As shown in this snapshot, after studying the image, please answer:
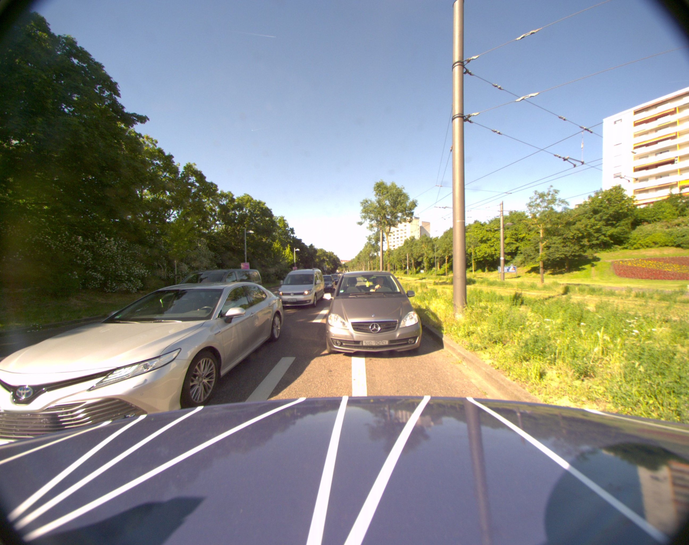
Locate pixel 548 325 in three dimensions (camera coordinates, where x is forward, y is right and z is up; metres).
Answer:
(5.73, 4.79, -1.19)

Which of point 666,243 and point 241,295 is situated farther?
point 666,243

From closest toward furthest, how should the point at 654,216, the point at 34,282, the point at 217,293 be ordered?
the point at 217,293, the point at 34,282, the point at 654,216

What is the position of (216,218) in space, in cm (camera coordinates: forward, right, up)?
(3160, -1691, 739)

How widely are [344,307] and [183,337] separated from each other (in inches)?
103

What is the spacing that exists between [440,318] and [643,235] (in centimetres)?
4830

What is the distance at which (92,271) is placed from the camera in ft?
44.8

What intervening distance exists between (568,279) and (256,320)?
41.3 m

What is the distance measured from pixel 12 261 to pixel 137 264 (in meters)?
5.70

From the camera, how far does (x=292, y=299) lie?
10.4m

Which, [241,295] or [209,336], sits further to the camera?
[241,295]

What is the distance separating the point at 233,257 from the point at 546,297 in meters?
28.4

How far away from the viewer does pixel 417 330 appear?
4.19 m

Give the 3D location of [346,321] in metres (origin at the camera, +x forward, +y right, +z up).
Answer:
(4.33, 0.01, -0.82)

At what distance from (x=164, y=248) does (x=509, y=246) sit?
5277cm

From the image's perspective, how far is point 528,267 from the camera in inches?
1683

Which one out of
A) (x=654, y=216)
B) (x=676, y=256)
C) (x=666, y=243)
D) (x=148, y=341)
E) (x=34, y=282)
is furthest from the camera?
(x=654, y=216)

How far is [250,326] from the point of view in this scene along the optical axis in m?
4.32

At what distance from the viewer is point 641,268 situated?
29269mm

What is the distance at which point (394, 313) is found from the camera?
4430mm

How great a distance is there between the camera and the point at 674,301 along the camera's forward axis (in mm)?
10491

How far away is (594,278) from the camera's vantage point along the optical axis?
30.3 m

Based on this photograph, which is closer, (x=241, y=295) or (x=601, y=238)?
(x=241, y=295)
